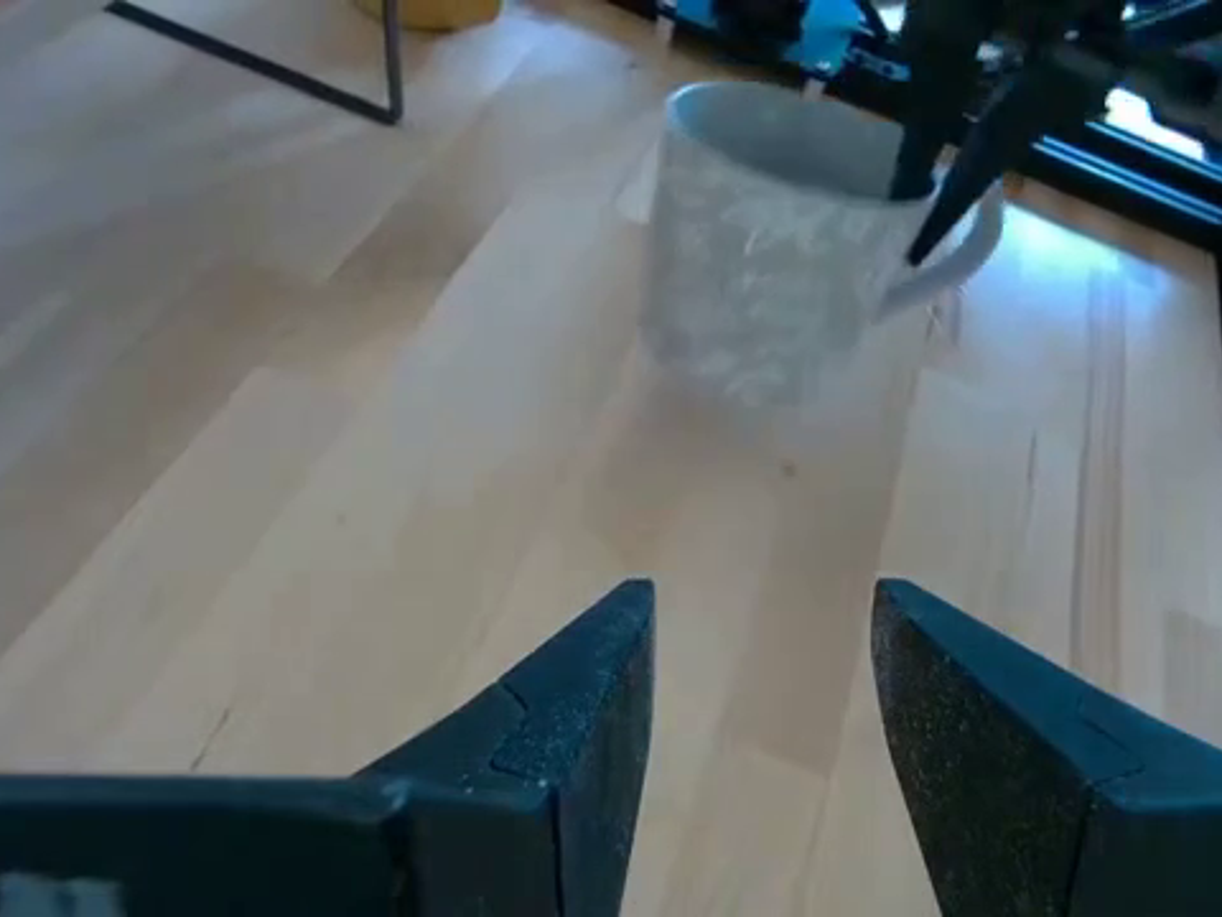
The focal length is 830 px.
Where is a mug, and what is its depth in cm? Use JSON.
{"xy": [782, 233], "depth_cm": 29.5}
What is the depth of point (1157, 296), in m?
0.534
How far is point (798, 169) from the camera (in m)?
0.354
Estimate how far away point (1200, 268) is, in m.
0.564
